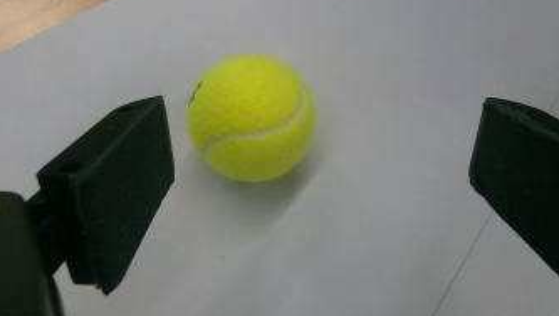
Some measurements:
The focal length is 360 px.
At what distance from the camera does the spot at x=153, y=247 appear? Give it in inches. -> 7.4 inches
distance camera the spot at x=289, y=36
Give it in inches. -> 10.6 inches
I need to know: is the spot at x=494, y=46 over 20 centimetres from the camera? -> yes
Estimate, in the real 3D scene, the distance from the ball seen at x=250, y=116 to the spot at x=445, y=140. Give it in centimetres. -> 14.6 centimetres
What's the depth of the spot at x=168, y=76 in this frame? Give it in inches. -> 9.5 inches
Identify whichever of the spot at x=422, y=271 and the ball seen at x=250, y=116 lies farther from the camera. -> the spot at x=422, y=271
